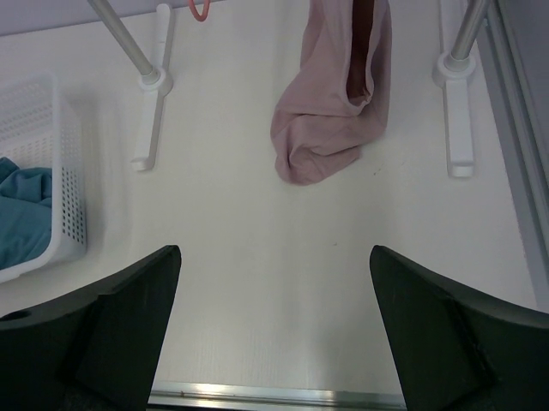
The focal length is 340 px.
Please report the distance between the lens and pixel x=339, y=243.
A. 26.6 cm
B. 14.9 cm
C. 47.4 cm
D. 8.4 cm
C. 47.4 cm
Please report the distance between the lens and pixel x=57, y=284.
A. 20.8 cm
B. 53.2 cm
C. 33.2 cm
B. 53.2 cm
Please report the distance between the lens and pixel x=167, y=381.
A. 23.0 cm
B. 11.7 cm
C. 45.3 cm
C. 45.3 cm
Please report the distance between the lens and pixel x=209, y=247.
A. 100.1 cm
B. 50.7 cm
B. 50.7 cm
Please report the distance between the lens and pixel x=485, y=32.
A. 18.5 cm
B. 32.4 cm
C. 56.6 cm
C. 56.6 cm
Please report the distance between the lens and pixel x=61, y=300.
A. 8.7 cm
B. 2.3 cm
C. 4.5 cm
A. 8.7 cm
